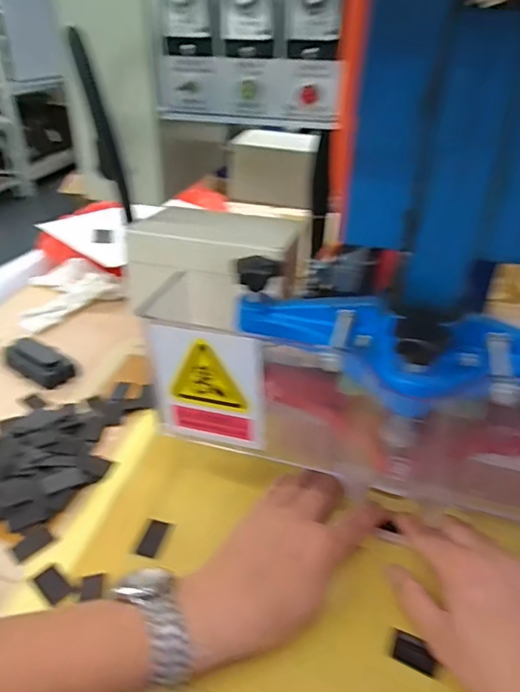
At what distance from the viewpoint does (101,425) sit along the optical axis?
545mm

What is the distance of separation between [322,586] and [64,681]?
0.17 metres

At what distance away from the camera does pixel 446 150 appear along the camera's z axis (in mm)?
266

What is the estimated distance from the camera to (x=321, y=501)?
413mm

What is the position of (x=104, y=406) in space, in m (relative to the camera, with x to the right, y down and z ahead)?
(-0.179, 0.070, 0.564)

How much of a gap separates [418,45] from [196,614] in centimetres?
34.9

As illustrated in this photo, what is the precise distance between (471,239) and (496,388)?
0.09 m

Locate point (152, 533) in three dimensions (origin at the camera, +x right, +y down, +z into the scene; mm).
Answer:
(-93, 163, 425)

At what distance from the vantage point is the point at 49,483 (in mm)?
466

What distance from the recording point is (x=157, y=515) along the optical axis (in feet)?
1.44

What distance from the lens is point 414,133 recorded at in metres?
0.27

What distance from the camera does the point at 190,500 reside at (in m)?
0.46

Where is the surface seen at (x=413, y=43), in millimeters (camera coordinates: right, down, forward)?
(77, -151, 245)

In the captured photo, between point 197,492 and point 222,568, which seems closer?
point 222,568

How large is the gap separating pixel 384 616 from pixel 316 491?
0.346 ft

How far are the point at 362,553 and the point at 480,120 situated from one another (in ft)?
1.07

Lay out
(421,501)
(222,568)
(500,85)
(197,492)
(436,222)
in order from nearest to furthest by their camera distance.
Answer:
1. (500,85)
2. (436,222)
3. (222,568)
4. (421,501)
5. (197,492)

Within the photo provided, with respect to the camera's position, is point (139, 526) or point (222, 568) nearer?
point (222, 568)

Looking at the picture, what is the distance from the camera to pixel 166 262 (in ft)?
1.60

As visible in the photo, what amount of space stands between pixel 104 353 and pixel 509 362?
20.70 inches

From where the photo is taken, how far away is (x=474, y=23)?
0.777 feet

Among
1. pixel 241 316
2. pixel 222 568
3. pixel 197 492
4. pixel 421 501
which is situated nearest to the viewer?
pixel 222 568

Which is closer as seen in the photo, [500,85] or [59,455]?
[500,85]
